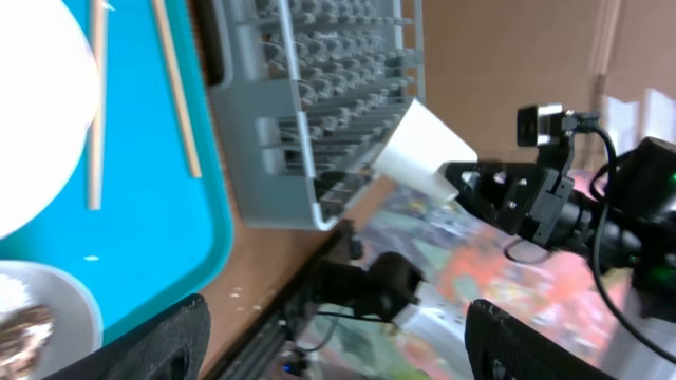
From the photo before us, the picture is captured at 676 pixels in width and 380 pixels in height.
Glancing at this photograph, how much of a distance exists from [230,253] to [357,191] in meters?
0.175

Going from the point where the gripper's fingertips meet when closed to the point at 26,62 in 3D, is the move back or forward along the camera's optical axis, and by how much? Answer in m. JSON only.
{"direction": "forward", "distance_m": 0.093}

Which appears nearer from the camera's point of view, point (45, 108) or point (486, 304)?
point (486, 304)

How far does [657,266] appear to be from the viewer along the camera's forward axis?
313 millimetres

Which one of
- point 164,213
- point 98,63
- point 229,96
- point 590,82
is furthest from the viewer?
point 590,82

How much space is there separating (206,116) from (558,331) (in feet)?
3.368

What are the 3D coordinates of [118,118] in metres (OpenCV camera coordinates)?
(-0.173, -0.057, 0.267)

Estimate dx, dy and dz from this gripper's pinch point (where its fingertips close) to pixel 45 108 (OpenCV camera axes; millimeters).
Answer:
(-174, -83, 107)

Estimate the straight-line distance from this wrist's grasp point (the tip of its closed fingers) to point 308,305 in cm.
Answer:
42.5

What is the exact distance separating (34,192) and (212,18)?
205mm

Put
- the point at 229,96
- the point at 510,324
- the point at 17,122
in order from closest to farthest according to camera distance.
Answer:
the point at 510,324 < the point at 17,122 < the point at 229,96

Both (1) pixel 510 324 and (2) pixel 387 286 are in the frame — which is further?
(2) pixel 387 286

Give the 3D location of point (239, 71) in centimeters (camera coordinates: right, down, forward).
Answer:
(-9.5, -11.4, 32.5)

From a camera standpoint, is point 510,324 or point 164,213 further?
point 164,213

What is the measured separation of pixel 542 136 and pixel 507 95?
0.515 m

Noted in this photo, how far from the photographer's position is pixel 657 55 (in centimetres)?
64.4

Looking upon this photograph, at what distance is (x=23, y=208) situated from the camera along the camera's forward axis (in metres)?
0.205

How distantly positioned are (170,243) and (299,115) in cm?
16.8

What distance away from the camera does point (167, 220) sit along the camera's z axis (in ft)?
1.023

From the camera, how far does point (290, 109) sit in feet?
1.052

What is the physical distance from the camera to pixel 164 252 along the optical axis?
12.23 inches

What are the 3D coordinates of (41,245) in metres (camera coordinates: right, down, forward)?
(-0.199, 0.036, 0.227)

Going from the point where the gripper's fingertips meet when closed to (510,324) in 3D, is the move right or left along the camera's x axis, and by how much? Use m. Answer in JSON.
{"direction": "right", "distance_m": 0.039}

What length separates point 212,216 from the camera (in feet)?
1.174

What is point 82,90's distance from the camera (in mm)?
202

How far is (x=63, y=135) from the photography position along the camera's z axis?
0.216 m

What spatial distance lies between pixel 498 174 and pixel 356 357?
1307 mm
